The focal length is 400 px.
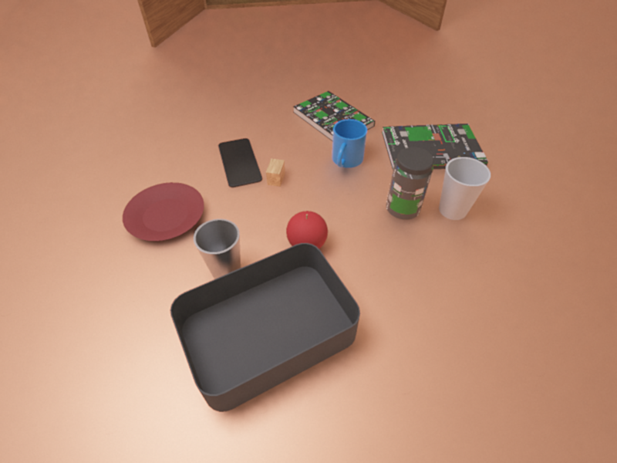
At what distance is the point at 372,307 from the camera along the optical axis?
0.68m

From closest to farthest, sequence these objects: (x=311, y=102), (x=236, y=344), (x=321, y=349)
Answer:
(x=321, y=349), (x=236, y=344), (x=311, y=102)

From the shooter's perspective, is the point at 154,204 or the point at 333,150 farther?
the point at 333,150

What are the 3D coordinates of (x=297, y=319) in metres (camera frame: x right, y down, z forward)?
(-0.018, 0.146, 0.664)

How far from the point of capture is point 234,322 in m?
0.66

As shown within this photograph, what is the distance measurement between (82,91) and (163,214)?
0.58m

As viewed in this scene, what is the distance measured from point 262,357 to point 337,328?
128 mm

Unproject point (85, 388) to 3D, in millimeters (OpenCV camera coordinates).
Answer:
(-332, 233, 596)

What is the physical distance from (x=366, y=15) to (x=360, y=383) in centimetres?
131.8

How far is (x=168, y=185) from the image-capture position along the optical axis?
2.797 feet

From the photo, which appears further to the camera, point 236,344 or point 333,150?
point 333,150

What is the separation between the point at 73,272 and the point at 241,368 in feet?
1.22

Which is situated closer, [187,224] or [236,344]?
[236,344]

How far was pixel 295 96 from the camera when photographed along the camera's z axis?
1.10 metres

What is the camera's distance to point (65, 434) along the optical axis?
55.6 centimetres

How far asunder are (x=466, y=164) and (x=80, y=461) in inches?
31.03

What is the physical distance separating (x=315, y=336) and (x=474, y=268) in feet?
1.05

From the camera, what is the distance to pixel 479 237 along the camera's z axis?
2.559 feet

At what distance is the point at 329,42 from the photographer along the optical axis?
4.294ft

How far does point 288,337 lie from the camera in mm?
644

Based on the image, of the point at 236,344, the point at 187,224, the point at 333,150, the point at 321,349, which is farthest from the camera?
the point at 333,150

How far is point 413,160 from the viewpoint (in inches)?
28.43

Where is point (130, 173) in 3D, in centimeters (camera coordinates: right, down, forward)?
(-39.9, -13.1, 90.2)
